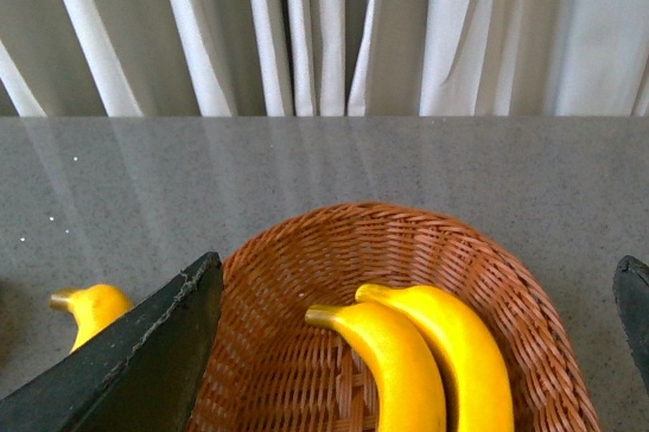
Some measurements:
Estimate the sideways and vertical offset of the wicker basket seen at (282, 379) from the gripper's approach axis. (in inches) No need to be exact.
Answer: left by 3 in, down by 9 in
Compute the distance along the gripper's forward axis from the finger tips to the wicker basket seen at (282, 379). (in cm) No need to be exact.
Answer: 13 cm
